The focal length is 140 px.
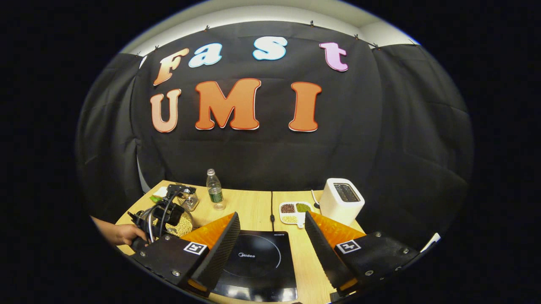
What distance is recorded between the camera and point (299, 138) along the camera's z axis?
2.216 ft

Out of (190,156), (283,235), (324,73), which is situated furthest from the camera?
(190,156)

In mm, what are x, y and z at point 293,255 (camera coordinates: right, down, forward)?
(82, 403, 346)

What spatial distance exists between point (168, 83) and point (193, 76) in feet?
0.653

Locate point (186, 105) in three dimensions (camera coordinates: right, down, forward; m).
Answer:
(-0.440, -0.295, 0.565)

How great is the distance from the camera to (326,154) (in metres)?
0.725

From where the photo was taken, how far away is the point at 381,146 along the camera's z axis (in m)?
0.652

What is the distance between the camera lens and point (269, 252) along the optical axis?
338 mm

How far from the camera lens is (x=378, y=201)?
625 millimetres

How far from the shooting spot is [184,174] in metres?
0.766

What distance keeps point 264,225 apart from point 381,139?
869 mm

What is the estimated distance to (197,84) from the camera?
52.5 cm

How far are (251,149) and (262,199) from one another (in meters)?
0.319

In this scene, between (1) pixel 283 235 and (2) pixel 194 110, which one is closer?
(1) pixel 283 235

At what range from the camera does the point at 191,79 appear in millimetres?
514

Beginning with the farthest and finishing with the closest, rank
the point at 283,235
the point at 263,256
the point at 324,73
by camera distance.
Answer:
the point at 324,73
the point at 283,235
the point at 263,256

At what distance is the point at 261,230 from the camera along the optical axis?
1.571 feet

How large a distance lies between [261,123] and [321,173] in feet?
1.613

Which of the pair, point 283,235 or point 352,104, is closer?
point 283,235

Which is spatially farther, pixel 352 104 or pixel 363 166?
pixel 363 166

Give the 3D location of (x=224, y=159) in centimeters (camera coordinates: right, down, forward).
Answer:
(-25.5, 2.7, 71.4)

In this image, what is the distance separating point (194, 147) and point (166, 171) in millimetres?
400

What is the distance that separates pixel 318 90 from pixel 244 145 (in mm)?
484
